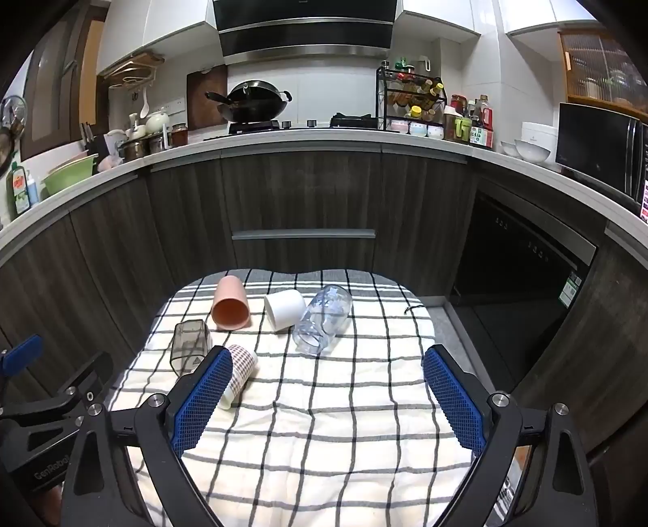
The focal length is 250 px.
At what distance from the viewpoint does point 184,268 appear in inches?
42.04

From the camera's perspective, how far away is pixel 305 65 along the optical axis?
3.311ft

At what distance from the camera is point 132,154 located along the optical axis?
1011 mm

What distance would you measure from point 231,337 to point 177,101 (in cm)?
152.2

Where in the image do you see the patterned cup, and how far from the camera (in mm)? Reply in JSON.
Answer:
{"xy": [241, 371], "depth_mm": 329}

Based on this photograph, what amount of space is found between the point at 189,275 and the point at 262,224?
47.9cm

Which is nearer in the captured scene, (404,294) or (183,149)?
(404,294)

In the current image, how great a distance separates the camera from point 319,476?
237mm

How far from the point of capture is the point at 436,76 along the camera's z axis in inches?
36.21

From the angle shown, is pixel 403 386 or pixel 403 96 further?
pixel 403 96

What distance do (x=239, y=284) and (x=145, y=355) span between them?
253 millimetres

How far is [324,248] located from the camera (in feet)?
3.365

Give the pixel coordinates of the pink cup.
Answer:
(231, 304)

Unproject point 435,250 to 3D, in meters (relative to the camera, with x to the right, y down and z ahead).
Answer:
(0.474, -0.125, 1.028)

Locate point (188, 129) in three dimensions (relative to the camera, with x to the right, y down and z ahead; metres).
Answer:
(-0.847, -0.906, 1.143)

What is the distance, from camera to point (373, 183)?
0.875 metres

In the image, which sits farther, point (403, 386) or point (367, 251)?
point (367, 251)

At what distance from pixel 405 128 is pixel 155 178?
1.159m

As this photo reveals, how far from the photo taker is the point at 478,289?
871 mm
